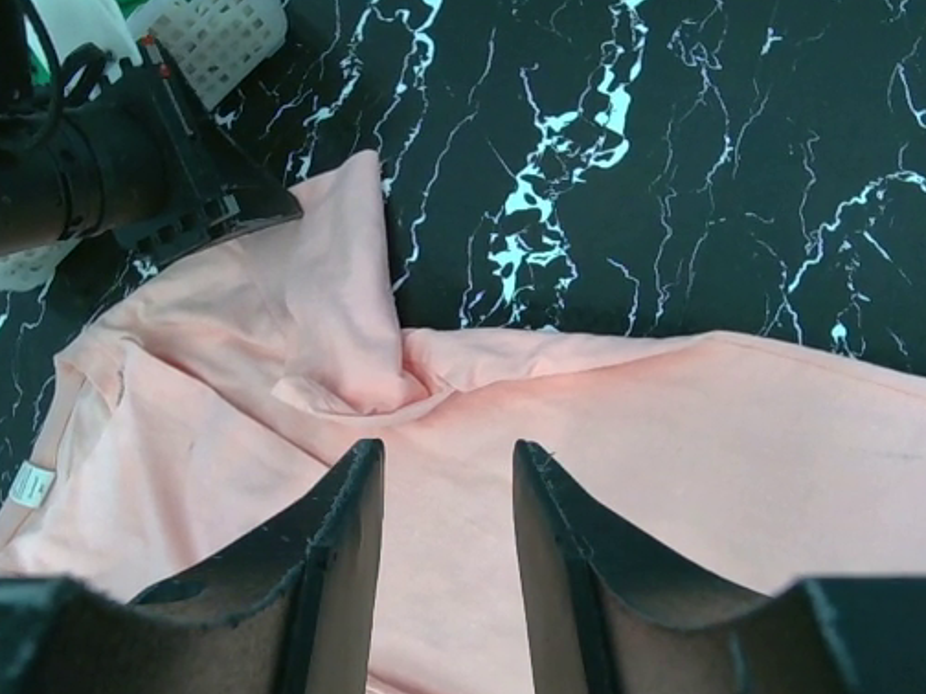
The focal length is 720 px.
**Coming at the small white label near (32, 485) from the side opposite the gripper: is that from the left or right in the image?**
left

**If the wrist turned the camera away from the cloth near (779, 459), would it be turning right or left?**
left

